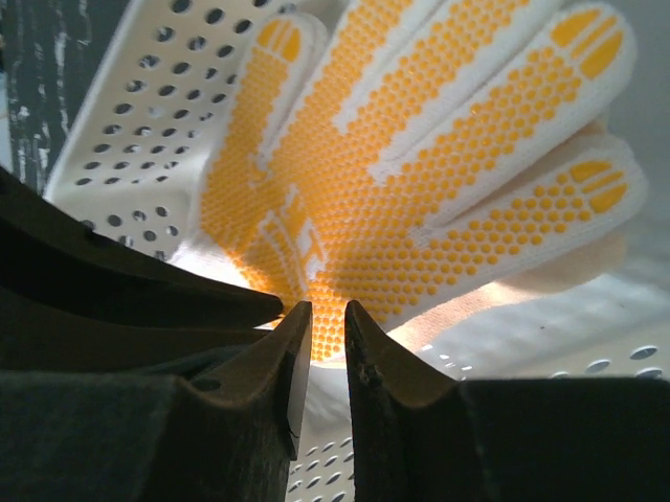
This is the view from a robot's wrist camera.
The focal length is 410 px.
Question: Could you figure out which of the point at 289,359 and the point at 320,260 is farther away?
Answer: The point at 320,260

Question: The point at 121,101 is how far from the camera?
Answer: 0.185 metres

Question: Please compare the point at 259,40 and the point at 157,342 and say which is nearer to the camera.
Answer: The point at 157,342

